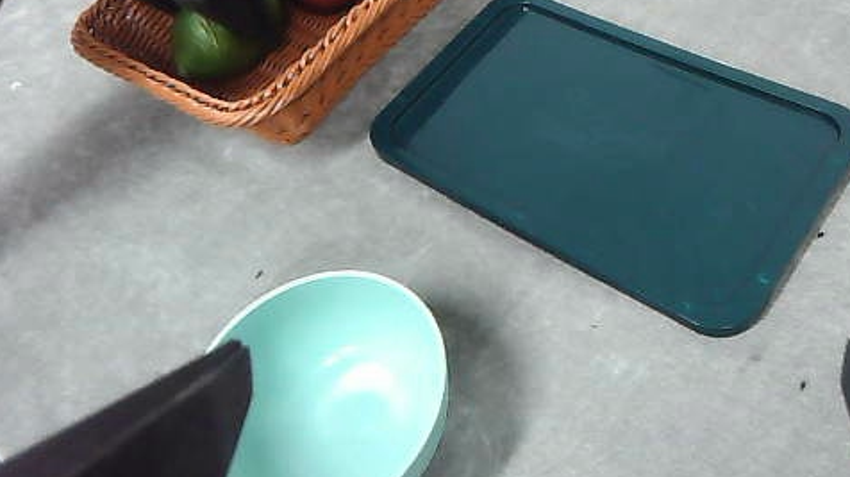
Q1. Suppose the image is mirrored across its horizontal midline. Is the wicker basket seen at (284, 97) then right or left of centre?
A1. left

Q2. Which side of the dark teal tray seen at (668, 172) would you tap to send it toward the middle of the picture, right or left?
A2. right

